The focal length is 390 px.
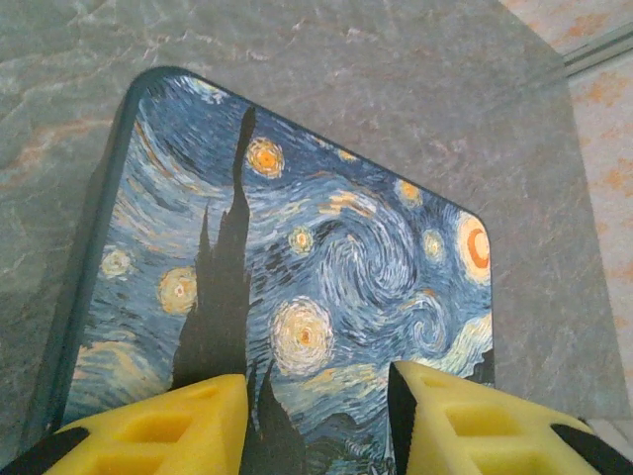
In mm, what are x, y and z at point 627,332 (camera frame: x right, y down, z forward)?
(460, 138, 561)

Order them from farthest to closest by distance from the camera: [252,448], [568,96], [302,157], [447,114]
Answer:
[568,96], [447,114], [302,157], [252,448]

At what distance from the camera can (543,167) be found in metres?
0.46

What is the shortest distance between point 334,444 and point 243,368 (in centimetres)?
4.0

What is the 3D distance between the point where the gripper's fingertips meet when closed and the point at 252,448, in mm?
26

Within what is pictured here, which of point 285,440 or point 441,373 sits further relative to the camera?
point 285,440

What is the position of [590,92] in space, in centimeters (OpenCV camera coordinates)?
(44.6, -23.3, 61.4)

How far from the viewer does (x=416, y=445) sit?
6.9 cm

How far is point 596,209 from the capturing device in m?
0.60

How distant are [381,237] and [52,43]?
152mm

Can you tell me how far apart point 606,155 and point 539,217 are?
0.923ft

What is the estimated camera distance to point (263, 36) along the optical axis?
0.22 m

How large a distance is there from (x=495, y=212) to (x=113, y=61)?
32.9cm

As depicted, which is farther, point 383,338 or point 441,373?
point 383,338

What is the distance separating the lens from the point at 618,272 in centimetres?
57.3

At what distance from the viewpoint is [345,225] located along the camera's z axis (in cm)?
13.3

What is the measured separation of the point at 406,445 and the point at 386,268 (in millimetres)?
73

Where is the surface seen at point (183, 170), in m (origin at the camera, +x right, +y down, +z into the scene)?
(-0.033, -0.017, 0.099)

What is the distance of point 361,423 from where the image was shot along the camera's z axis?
12.4cm

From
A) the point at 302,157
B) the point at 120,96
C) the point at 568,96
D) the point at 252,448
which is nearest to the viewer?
the point at 252,448

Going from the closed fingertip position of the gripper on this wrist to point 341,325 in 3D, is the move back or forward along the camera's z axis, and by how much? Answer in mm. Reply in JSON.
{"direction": "forward", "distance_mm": 31}

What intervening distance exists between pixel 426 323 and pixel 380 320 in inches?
1.04

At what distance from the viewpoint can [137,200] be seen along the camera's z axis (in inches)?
3.60

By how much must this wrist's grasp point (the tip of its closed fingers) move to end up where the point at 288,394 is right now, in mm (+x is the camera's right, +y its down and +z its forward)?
(-8, 9, 15)

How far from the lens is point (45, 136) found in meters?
0.15

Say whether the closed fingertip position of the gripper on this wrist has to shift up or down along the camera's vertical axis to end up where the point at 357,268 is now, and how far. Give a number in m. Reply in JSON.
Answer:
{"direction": "up", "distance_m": 0.024}
